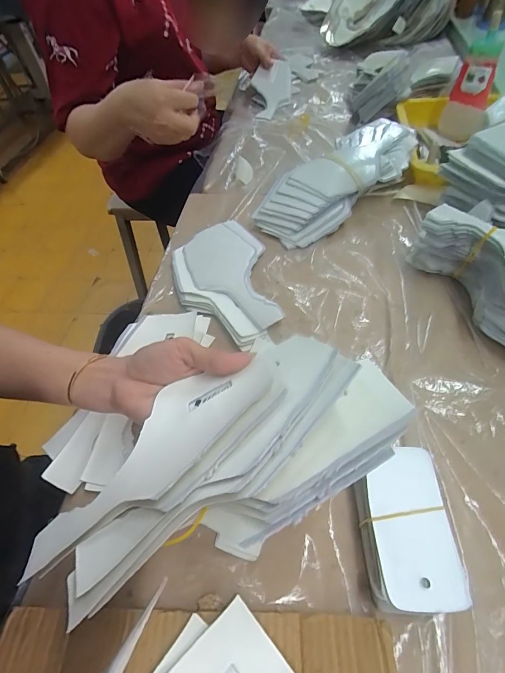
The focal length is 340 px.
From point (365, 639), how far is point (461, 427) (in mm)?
188

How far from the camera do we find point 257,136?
66.5 cm

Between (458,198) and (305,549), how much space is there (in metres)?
0.441

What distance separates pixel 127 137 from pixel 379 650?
689 millimetres

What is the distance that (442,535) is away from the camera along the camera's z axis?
24.5cm

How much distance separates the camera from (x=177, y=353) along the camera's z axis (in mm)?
258

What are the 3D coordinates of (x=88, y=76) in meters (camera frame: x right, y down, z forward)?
(-0.297, -0.473, 0.621)

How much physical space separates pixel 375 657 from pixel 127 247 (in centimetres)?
108.2

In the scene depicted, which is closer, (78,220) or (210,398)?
(210,398)

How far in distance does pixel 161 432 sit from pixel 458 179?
45.1 centimetres

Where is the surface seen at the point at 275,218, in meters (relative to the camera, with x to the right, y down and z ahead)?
(0.033, -0.169, 0.489)

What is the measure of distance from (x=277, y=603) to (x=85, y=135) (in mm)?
750

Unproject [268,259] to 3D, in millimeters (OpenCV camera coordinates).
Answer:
(22, -105, 466)

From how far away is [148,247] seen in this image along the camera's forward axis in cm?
165.4

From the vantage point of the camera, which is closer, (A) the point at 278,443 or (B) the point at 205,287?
(A) the point at 278,443

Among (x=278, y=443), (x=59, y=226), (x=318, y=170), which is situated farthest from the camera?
(x=59, y=226)

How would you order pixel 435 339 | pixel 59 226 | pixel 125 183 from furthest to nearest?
pixel 59 226
pixel 125 183
pixel 435 339

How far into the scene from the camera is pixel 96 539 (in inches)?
7.79

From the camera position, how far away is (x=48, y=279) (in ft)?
4.969

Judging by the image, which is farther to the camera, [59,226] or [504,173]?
[59,226]

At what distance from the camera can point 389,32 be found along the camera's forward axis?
0.778m

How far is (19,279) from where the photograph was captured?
150.0cm

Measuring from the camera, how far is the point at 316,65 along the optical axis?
82.0 centimetres
